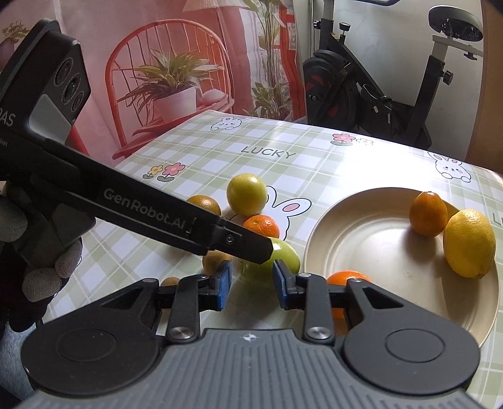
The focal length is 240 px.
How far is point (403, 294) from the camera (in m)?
0.154
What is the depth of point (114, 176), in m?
0.071
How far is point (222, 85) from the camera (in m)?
0.701
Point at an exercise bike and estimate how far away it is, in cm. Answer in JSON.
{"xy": [345, 98], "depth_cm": 96.9}
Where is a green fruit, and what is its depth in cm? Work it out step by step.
Pixel: (247, 192)
Edges: (226, 194), (267, 194)
Size in pixels = 267 − 226 = 41 px
True size ≈ 4.3 cm
Distance from the camera = focal length × true size / size in pixels = 240 × 4.3 / 41 = 25.2 cm
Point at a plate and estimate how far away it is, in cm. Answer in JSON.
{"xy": [365, 233], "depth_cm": 20.8}
